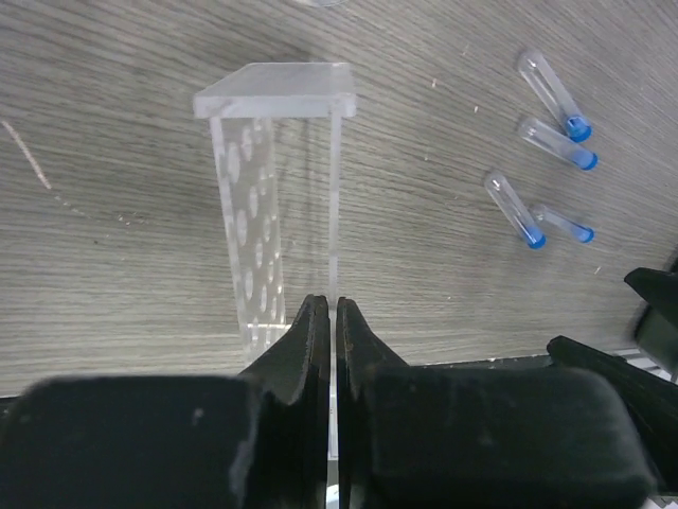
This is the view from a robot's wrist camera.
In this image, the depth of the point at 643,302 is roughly 0.490 m.
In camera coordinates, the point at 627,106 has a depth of 0.292 m.
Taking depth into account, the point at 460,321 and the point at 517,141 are 0.132 m apart.
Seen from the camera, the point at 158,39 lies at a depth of 0.138 m.
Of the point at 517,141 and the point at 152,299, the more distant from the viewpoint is the point at 517,141.
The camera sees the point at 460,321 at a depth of 0.307 m.
